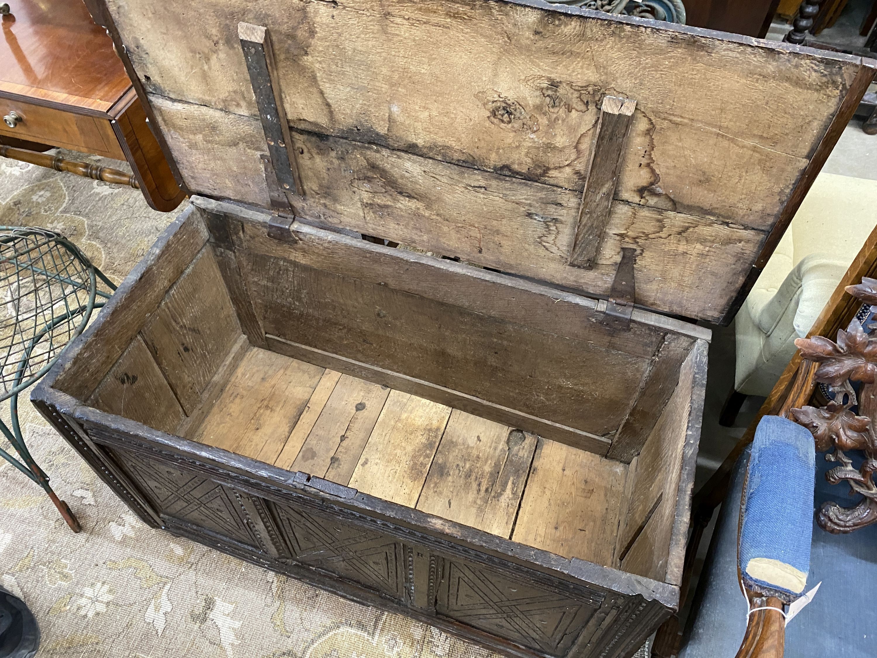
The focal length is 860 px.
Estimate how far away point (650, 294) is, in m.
1.612
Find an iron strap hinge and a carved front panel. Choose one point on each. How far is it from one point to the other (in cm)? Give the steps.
Iron strap hinge: pixel (622, 293), depth ~ 162.0 cm
Carved front panel: pixel (188, 496), depth ~ 165.5 cm
Difference in the image plane ~ 90.8 cm
Depth difference = 165.5 - 162.0 = 3.5 cm
Straight-line distance = sqrt(difference in the image plane**2 + depth difference**2) = sqrt(90.8**2 + 3.5**2) = 90.9 cm
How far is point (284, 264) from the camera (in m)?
1.882
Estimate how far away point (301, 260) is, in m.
1.856
